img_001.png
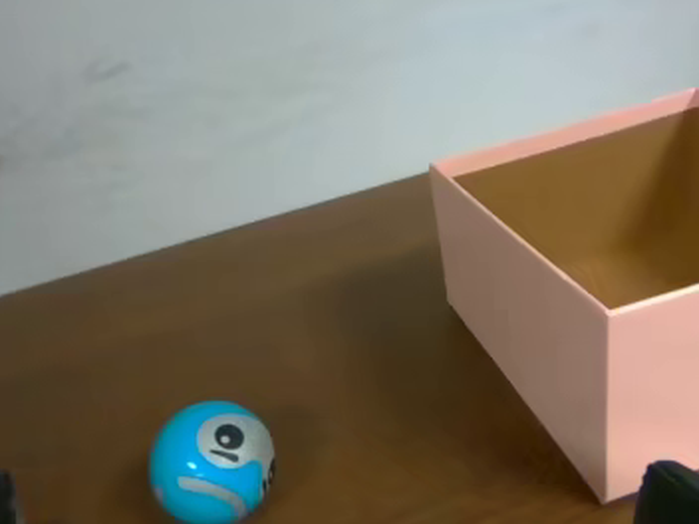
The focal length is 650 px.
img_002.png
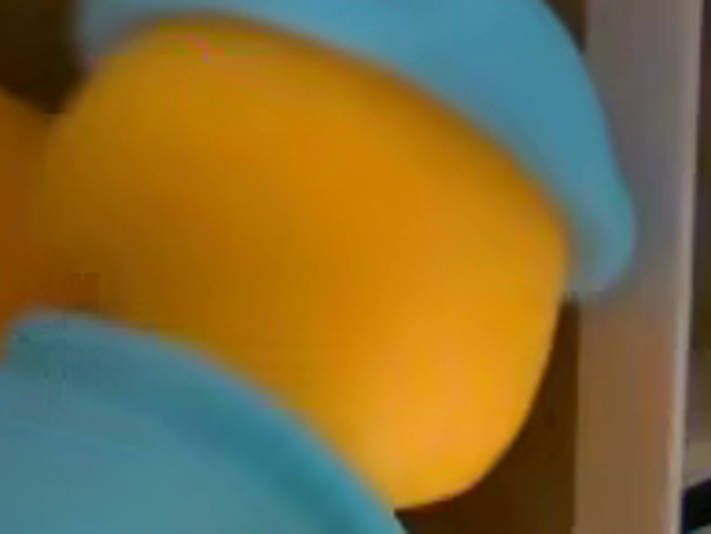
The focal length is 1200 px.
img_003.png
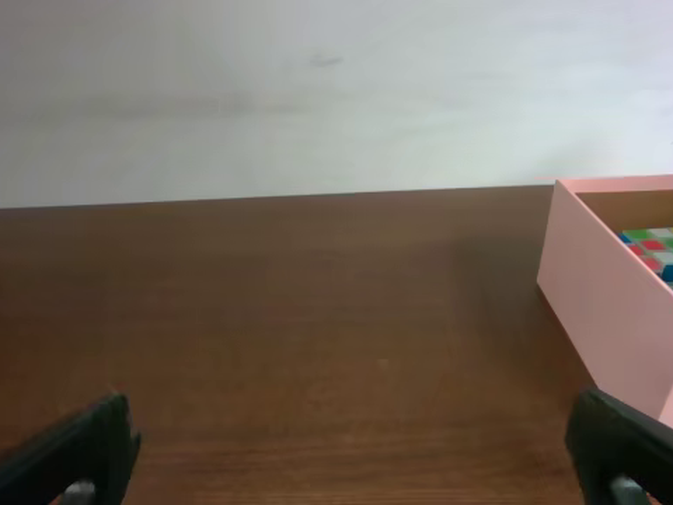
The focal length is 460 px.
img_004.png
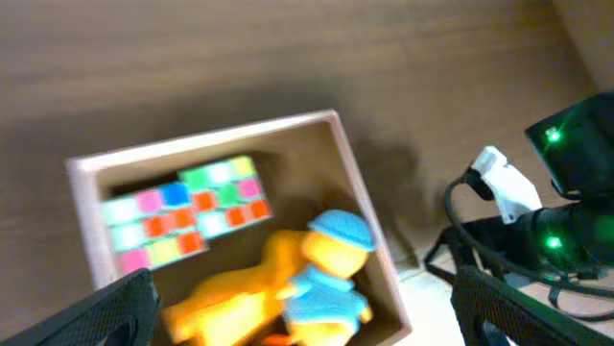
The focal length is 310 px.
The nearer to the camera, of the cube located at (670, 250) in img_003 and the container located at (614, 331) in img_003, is the container.
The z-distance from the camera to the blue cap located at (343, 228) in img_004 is 24 centimeters.
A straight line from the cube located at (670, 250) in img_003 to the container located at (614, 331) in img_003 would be 12 centimeters long.
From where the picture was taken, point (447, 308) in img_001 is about 44 centimeters away.
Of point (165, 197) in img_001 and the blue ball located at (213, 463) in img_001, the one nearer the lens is the blue ball located at (213, 463) in img_001.
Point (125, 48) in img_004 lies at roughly 31 centimeters from the camera.
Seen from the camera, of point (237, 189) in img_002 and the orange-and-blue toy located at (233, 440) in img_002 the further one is point (237, 189) in img_002.
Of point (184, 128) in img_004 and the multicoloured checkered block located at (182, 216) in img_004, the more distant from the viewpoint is point (184, 128) in img_004.
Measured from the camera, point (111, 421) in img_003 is 9 centimeters away.
